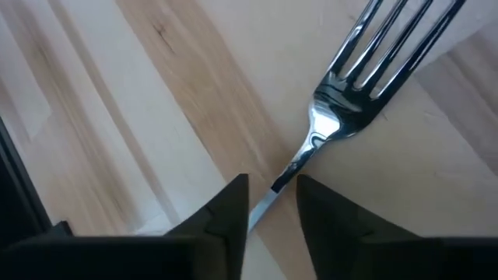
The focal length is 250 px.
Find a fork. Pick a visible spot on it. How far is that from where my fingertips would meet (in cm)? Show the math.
Where the fingertips would meet: pixel (274, 183), depth ≈ 10.9 cm
Fork: pixel (345, 109), depth ≈ 8.7 cm
Ahead = object depth - fingertip depth = 8.7 - 10.9 = -2.2 cm
Right of the fingertips ≈ 2.2 cm
Down from the fingertips ≈ -2.9 cm
Total distance = √(ahead² + right² + down²) = √((-2.2)² + 2.2² + (-2.9)²) = 4.3 cm
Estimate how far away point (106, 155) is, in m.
0.13
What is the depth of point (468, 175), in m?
0.07
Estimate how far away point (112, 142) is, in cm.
12.6
